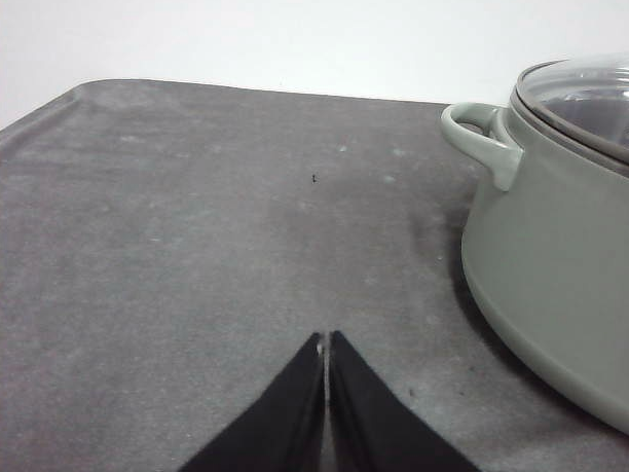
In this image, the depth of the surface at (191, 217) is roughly 399 mm.
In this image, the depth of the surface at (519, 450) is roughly 230 mm.
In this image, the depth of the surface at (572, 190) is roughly 206 mm.
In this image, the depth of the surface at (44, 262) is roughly 338 mm.
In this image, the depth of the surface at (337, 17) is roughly 660 mm.
